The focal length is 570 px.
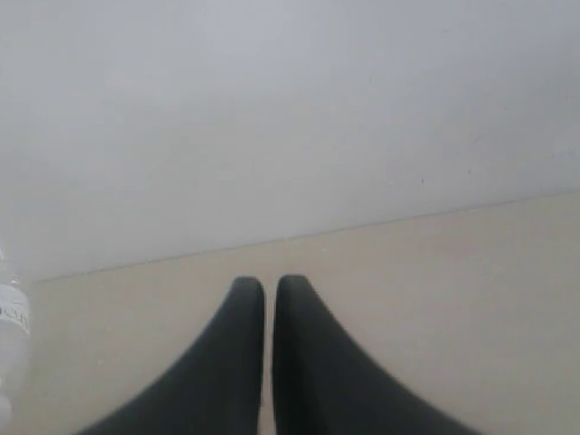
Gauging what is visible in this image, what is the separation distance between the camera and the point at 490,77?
63.0cm

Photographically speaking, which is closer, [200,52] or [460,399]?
[460,399]

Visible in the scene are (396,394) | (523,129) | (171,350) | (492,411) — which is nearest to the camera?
(396,394)

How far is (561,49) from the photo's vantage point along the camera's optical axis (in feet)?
2.02

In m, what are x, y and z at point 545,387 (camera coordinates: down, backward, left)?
(0.119, -0.422, -0.180)

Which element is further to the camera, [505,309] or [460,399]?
[505,309]

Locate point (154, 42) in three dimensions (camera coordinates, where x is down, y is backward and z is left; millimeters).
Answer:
(-192, -622, 148)

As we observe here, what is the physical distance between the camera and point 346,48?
0.62m

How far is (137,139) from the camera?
67.3 cm

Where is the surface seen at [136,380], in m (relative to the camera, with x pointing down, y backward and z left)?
(0.147, -0.526, 0.139)

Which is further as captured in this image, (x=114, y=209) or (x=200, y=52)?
(x=114, y=209)

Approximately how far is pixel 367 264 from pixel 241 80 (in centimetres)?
24.7

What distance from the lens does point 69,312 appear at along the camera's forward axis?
67.3 cm

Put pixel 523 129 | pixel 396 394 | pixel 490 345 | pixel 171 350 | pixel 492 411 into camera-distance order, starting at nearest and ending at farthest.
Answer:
pixel 396 394 → pixel 492 411 → pixel 490 345 → pixel 171 350 → pixel 523 129

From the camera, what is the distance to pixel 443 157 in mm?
672

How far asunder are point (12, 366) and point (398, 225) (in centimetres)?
43.7

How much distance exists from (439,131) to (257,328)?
0.60 m

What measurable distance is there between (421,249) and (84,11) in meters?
0.45

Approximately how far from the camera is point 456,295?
54.2 cm

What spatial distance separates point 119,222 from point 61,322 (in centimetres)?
13.8

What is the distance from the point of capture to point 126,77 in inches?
25.21

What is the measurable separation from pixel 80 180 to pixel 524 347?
1.713ft

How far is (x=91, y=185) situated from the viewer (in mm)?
703
